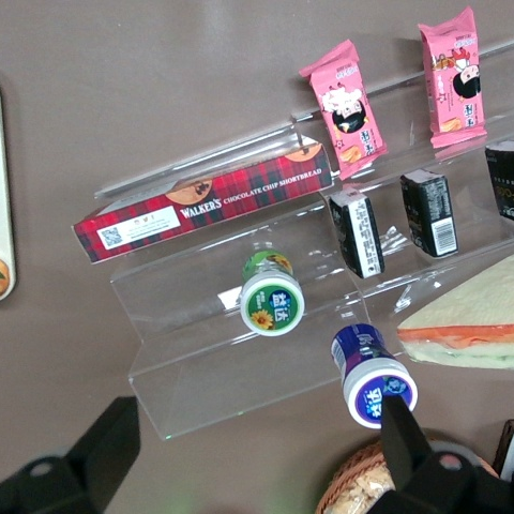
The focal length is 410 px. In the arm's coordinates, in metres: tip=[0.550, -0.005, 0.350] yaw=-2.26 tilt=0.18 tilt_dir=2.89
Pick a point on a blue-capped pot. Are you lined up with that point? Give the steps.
Blue-capped pot: pixel (373, 379)
Where the gripper would land: (258, 221)
Error right in the image ≈ 0.081 m
Error up in the image ≈ -0.081 m
Image right, in the arm's axes = (cos(yaw), sin(yaw)) = (cos(-2.26), sin(-2.26)) = (-0.636, -0.772)
Image up, in the arm's axes = (-sin(yaw), cos(yaw)) = (0.772, -0.636)
Move = error right × image right + error up × image up = 0.081 × (-0.636, -0.772) + (-0.081) × (0.772, -0.636) = (-0.114, -0.011) m
New position = tip + move = (0.550, -0.005) + (-0.114, -0.011) = (0.436, -0.016) m
Distance to move = √((-0.114)² + (-0.011)²) = 0.115 m
Lined up (within 0.02 m)? 0.115 ≥ 0.02, so no
